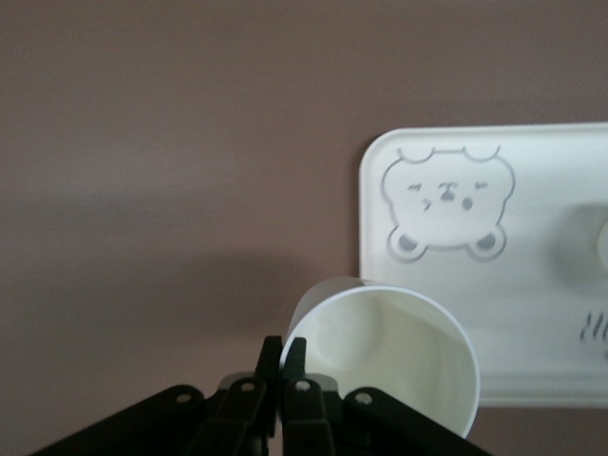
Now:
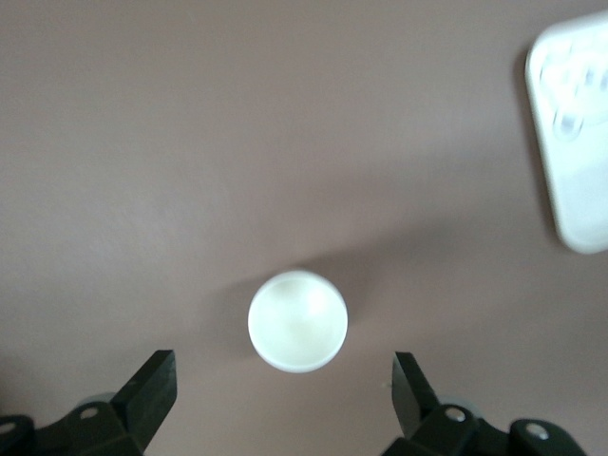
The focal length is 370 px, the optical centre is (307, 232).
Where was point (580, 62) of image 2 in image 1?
[439, 175]
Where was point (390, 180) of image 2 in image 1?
[173, 257]
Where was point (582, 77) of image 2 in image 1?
[437, 194]
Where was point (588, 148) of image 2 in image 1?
[425, 283]
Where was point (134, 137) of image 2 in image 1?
out of view
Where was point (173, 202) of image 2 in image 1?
out of view
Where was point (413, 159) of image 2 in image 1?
[204, 240]
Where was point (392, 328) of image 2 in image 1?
hidden
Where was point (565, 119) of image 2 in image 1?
[403, 240]
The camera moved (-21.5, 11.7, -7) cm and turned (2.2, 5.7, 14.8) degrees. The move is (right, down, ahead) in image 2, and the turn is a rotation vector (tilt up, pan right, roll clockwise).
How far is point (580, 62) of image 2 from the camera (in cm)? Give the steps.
In image 1: (439, 175)
Lens distortion: small
With the camera's turn undone = (439, 175) rotated by (-2.2, -5.7, -14.8) degrees = (382, 165)
Disparity in x = 382 - 580 = -198 px
Pixels from centre = 382 - 307 = 75 px
Depth = (focal length · move right - pixels from centre · move ahead) / disparity = (370 · (-21.5) - 75 · (-7)) / (-198) = (-7955 - (-525)) / (-198) = -7430 / (-198) = 37.5 cm
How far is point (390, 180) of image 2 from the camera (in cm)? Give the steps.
In image 1: (173, 257)
Lens distortion: small
With the camera's turn undone = (173, 257) rotated by (-2.2, -5.7, -14.8) degrees = (143, 312)
Disparity in x = 143 - 390 = -247 px
Pixels from centre = 143 - 307 = -164 px
Depth = (focal length · move right - pixels from centre · move ahead) / disparity = (370 · (-21.5) - (-164) · (-7)) / (-247) = (-7955 - 1148) / (-247) = -9103 / (-247) = 36.9 cm
